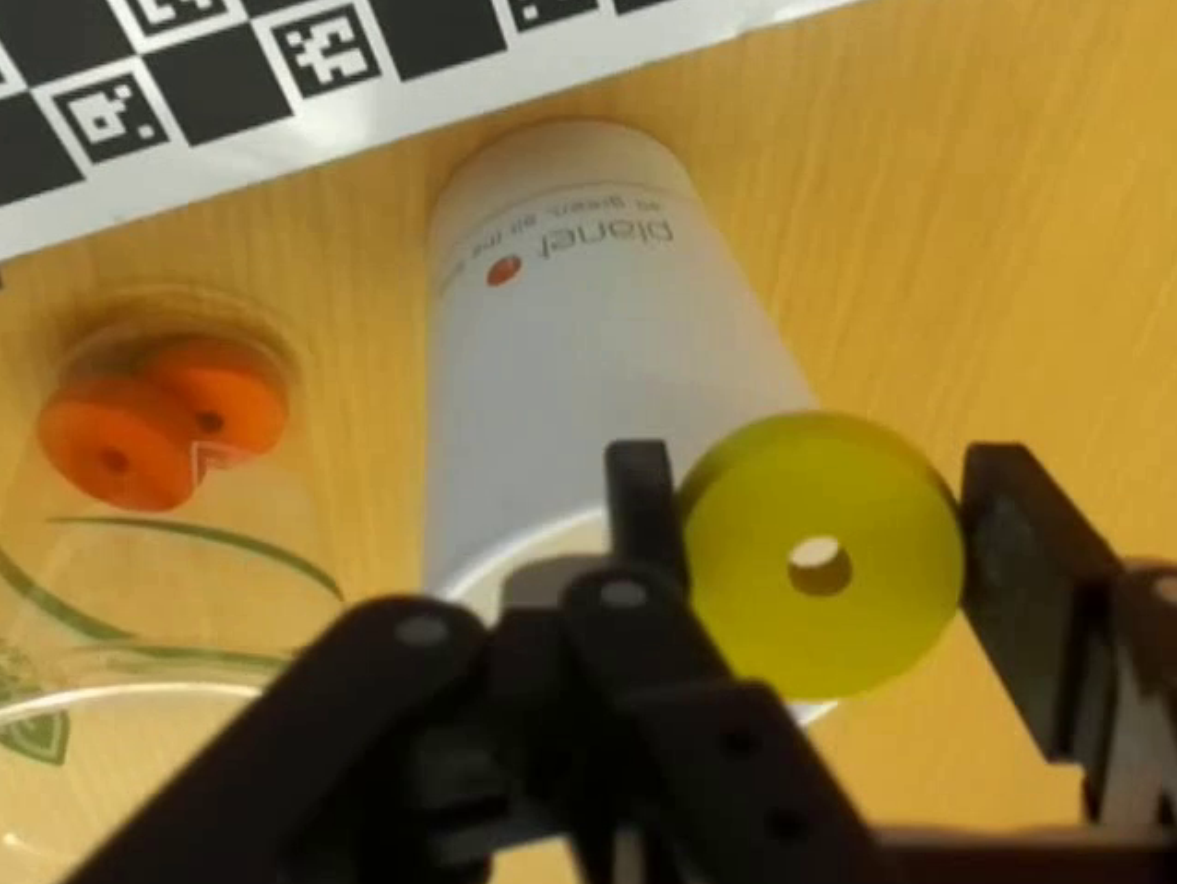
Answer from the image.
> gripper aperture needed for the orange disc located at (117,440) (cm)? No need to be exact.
3
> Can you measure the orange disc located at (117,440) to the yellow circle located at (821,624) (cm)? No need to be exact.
17
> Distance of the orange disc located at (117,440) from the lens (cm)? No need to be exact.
28
